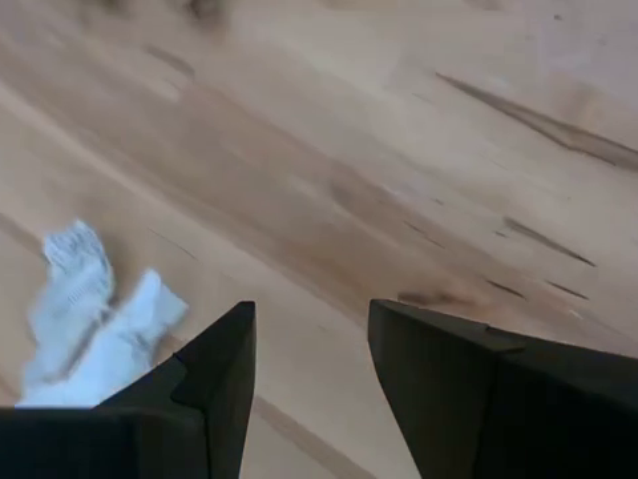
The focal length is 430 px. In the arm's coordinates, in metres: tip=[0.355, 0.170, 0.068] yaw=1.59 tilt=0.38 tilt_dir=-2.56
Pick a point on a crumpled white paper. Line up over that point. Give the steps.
Crumpled white paper: at (92, 321)
Where the gripper would land: (334, 280)
Gap right in the image ≈ -0.106 m
Gap up in the image ≈ -0.020 m
Image right, in the arm's axes = (cos(yaw), sin(yaw)) = (cos(1.59), sin(1.59)) = (-0.019, 1.000)
Image up, in the arm's axes = (-sin(yaw), cos(yaw)) = (-1.000, -0.019)
Move = gap right × image right + gap up × image up = -0.106 × (-0.019, 1.000) + (-0.020) × (-1.000, -0.019) = (0.022, -0.106) m
New position = tip + move = (0.355, 0.170) + (0.022, -0.106) = (0.377, 0.064) m
Length of the move = √(0.022² + (-0.106)²) = 0.108 m
Already lined up (within 0.02 m)? 0.108 ≥ 0.02, so no
